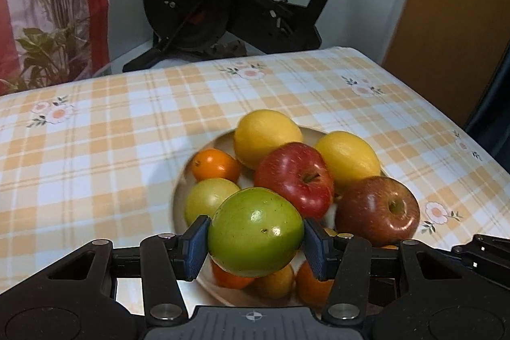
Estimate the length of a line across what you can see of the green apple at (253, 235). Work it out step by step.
Physical size ≈ 4.1 cm
Endpoints: (231, 274), (278, 194)
Size in the image = √((278 - 231)² + (274 - 194)²) = 93 px
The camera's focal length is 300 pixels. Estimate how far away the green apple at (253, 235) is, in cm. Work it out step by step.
Distance = focal length × physical size / size in the image = 300 × 4.1 / 93 = 13.2 cm
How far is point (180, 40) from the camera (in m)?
1.313
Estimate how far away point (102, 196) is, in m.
0.238
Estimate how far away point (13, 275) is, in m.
0.164
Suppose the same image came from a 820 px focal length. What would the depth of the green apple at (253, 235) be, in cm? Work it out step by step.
Distance = focal length × physical size / size in the image = 820 × 4.1 / 93 = 36.2 cm
